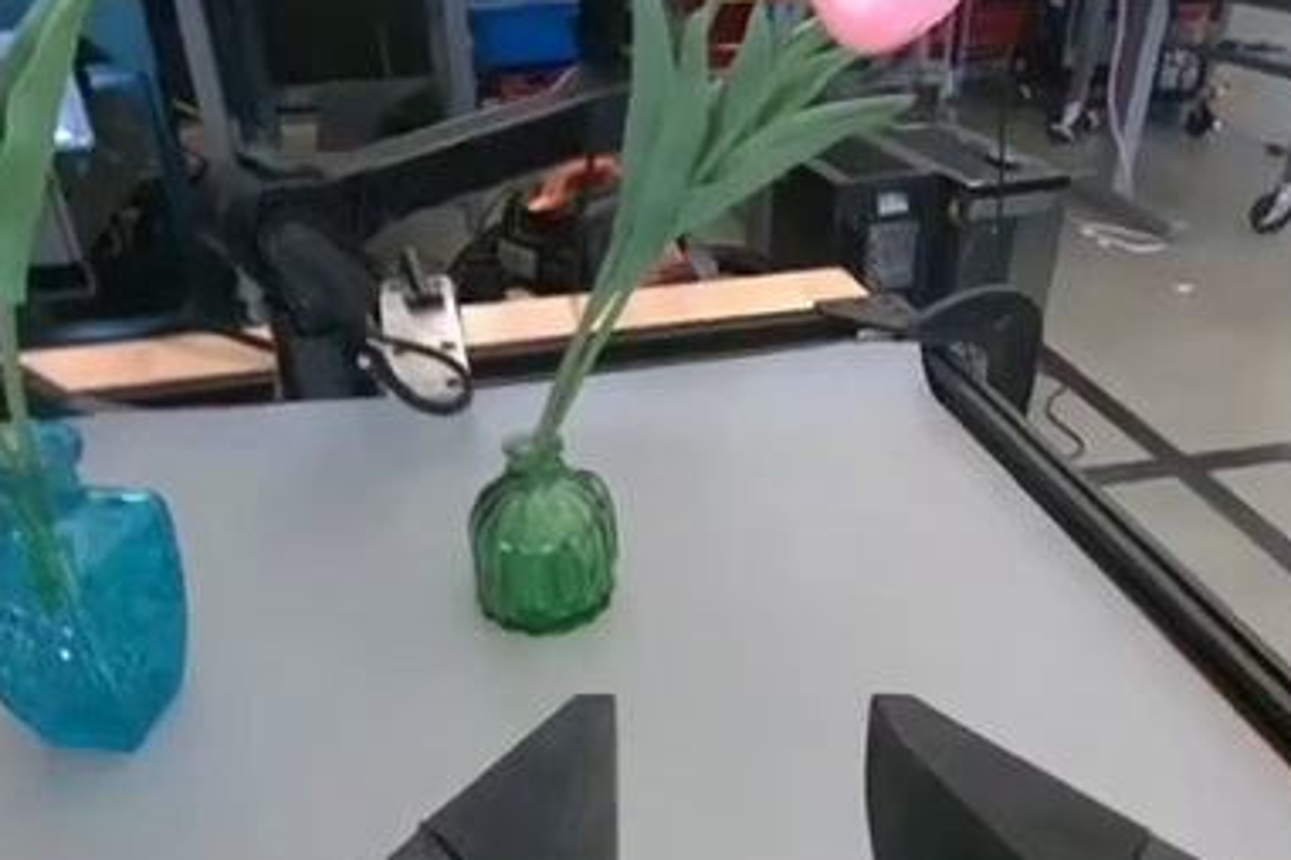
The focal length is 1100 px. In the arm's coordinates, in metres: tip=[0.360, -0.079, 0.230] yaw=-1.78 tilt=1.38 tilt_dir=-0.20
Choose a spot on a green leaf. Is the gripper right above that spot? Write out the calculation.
Green leaf: at (8, 204)
Where the gripper would land: below the picture
Error right in the picture ≈ -0.180 m
Error up in the picture ≈ 0.210 m
Picture right, in the arm's axes = (cos(yaw), sin(yaw)) = (cos(-1.78), sin(-1.78)) = (-0.208, -0.978)
Picture up, in the arm's axes = (-sin(yaw), cos(yaw)) = (0.978, -0.208)
Move = error right × picture right + error up × picture up = -0.180 × (-0.208, -0.978) + 0.210 × (0.978, -0.208) = (0.243, 0.132) m
New position = tip + move = (0.360, -0.079) + (0.243, 0.132) = (0.603, 0.053) m
Length of the move = √(0.243² + 0.132²) = 0.277 m
Lined up (within 0.02 m)? 0.277 ≥ 0.02, so no
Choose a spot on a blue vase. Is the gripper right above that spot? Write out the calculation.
Blue vase: at (52, 584)
Where the gripper would land: below the picture
Error right in the picture ≈ -0.222 m
Error up in the picture ≈ 0.231 m
Picture right, in the arm's axes = (cos(yaw), sin(yaw)) = (cos(-1.78), sin(-1.78)) = (-0.208, -0.978)
Picture up, in the arm's axes = (-sin(yaw), cos(yaw)) = (0.978, -0.208)
Move = error right × picture right + error up × picture up = -0.222 × (-0.208, -0.978) + 0.231 × (0.978, -0.208) = (0.272, 0.169) m
New position = tip + move = (0.360, -0.079) + (0.272, 0.169) = (0.632, 0.090) m
Length of the move = √(0.272² + 0.169²) = 0.320 m
Lined up (within 0.02 m)? 0.320 ≥ 0.02, so no
